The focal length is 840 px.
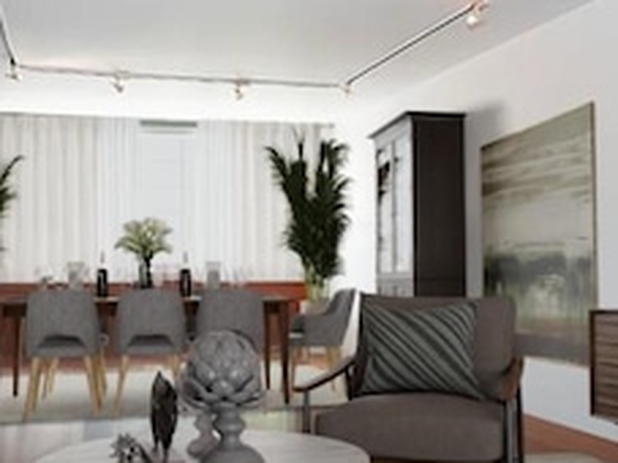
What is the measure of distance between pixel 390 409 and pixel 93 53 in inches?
174

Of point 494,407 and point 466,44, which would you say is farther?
point 466,44

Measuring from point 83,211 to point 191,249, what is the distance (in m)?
1.31

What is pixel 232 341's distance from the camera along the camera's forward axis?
2.27 meters

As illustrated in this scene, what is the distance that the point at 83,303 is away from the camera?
587 centimetres

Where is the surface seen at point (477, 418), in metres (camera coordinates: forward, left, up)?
(2.95, -0.60, -0.67)

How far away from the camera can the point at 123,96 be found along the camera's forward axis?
8.21 m

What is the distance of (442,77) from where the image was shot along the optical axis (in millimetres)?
7354

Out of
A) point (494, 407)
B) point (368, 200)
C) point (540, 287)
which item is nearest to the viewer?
point (494, 407)

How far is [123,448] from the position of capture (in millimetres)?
2229

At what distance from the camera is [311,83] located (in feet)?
24.7

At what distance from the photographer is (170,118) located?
9.44 m

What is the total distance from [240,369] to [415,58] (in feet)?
16.4

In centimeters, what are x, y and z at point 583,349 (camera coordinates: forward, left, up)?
(530, -173, -76)

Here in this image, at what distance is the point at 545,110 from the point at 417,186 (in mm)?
1300

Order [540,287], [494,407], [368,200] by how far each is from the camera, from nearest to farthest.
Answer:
1. [494,407]
2. [540,287]
3. [368,200]

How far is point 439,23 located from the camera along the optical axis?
19.3ft

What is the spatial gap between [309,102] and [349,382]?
5194 millimetres

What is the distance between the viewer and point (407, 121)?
22.6 ft

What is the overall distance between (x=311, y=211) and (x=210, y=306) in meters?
2.62

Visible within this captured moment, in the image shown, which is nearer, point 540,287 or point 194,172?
point 540,287

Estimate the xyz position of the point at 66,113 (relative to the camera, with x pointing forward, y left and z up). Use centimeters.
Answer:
(915, 264, 126)
